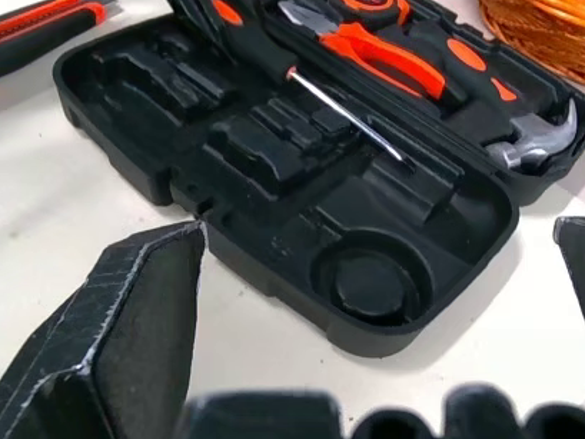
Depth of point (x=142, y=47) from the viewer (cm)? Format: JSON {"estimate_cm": 33.5}
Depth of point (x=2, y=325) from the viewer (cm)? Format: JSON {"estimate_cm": 23.2}
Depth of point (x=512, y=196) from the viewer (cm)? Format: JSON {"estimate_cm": 30.0}
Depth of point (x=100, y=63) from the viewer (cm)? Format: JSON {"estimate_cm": 31.9}
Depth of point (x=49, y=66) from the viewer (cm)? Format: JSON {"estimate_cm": 34.5}
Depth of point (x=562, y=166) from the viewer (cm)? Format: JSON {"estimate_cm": 32.8}
